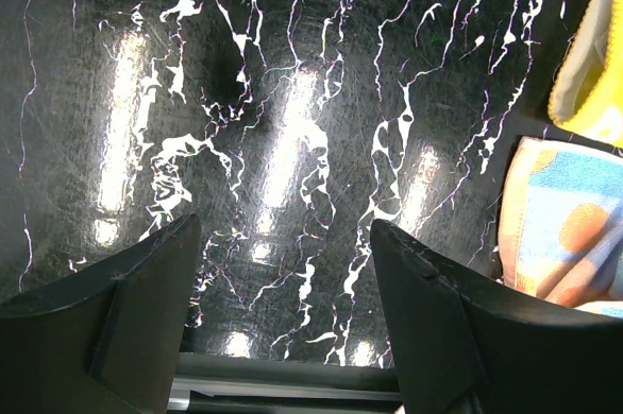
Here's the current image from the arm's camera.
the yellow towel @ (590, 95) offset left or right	right 19.1 cm
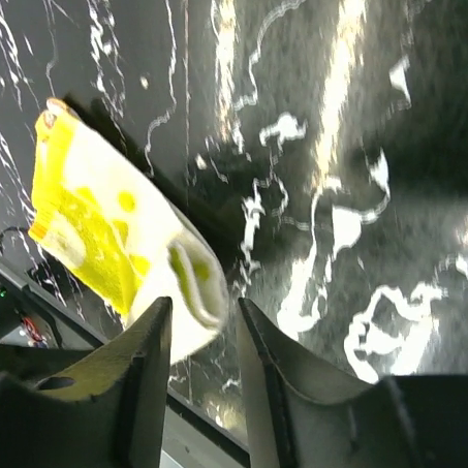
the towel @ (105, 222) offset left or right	left 6.8 cm
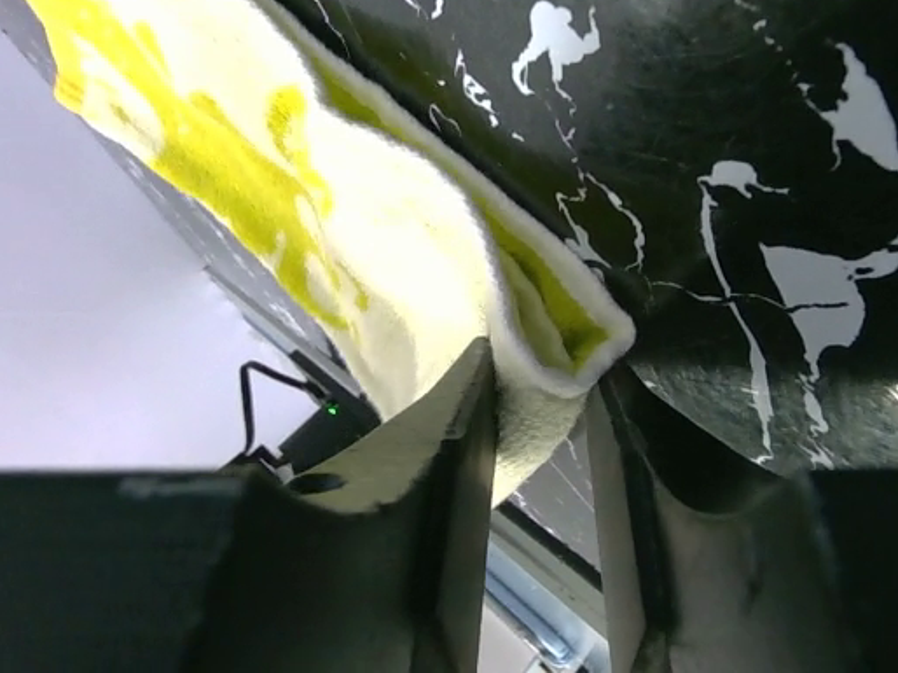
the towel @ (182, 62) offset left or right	left 9.1 cm
